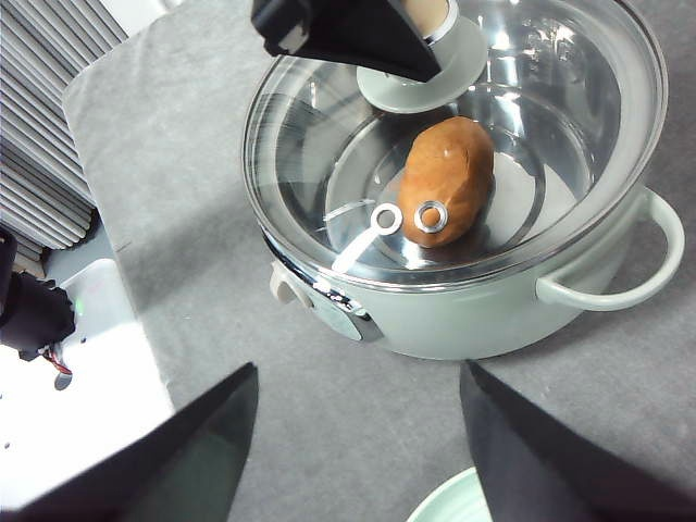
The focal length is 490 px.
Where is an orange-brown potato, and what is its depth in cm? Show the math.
Pixel: (450, 158)
Opposite edges: (430, 247), (463, 116)
Apparent size = √((463 − 430)² + (247 − 116)²) = 135 px
Actual size ≈ 9.1 cm
Depth = focal length × actual size ÷ apparent size = 490 × 9.1 ÷ 135 = 33.0 cm
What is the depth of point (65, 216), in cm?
163.1
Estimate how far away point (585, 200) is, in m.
0.240
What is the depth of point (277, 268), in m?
0.309
